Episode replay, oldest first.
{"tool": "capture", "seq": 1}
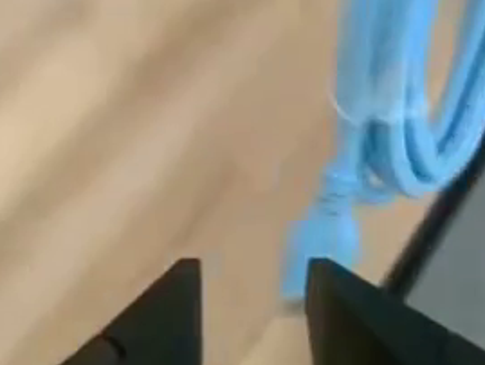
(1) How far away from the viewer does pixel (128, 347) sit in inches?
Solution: 2.7 in
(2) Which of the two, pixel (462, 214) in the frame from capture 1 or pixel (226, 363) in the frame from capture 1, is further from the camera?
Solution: pixel (462, 214) in the frame from capture 1
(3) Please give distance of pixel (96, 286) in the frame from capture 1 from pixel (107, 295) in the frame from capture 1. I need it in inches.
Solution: 0.3 in
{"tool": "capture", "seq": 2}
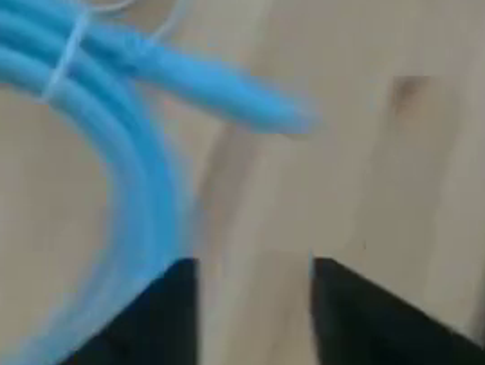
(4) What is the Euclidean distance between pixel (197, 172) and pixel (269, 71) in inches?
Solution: 3.0 in
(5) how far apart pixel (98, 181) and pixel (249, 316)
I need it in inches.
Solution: 4.5 in
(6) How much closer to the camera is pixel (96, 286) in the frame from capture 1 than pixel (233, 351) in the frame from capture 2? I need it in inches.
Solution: 2.3 in
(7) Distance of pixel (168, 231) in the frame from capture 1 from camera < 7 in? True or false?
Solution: false
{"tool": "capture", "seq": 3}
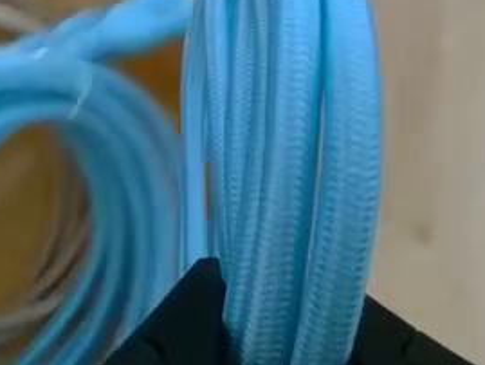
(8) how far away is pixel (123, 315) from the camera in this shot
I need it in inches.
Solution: 7.8 in
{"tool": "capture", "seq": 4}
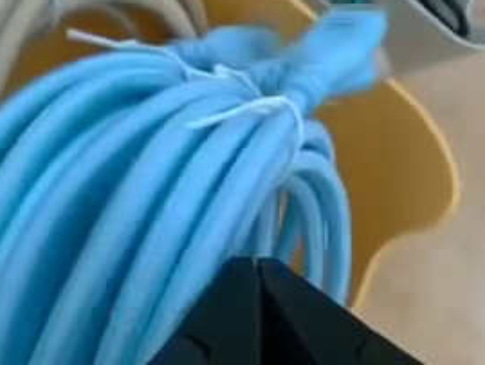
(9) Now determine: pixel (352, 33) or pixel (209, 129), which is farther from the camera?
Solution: pixel (352, 33)
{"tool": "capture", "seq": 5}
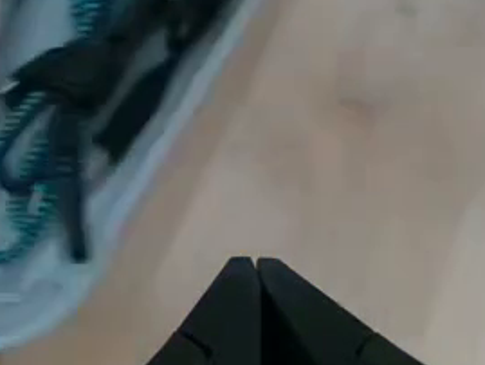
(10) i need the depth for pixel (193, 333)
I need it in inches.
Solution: 2.9 in
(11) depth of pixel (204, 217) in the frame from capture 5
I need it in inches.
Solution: 7.7 in
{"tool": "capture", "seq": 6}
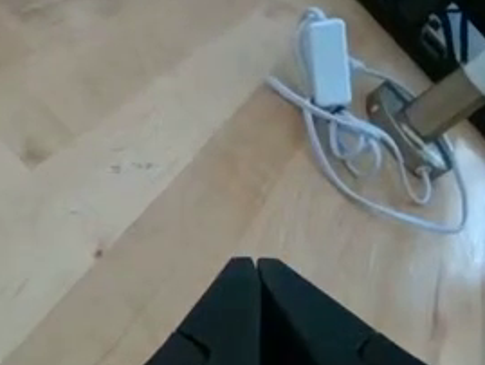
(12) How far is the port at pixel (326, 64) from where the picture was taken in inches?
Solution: 16.3 in
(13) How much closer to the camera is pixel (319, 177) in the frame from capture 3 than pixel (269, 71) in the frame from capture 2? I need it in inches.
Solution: 11.2 in
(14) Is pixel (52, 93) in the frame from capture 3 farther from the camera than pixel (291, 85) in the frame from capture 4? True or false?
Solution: true
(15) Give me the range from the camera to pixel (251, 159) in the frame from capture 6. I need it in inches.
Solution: 13.9 in
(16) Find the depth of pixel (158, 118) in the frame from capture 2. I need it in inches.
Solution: 13.4 in
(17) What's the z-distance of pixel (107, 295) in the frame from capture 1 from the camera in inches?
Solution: 10.7 in
